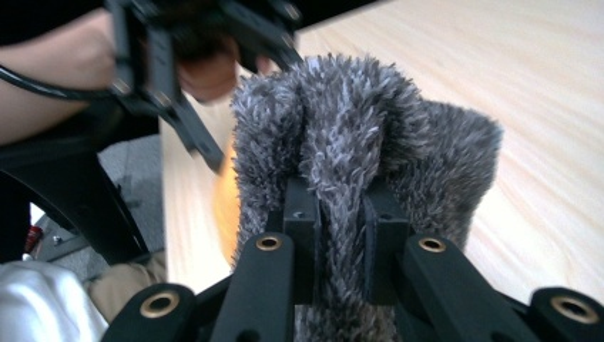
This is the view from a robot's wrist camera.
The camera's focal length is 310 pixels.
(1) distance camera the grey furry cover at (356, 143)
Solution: approximately 7.6 centimetres
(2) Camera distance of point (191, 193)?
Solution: approximately 30.6 centimetres
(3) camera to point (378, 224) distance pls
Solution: approximately 6.9 centimetres
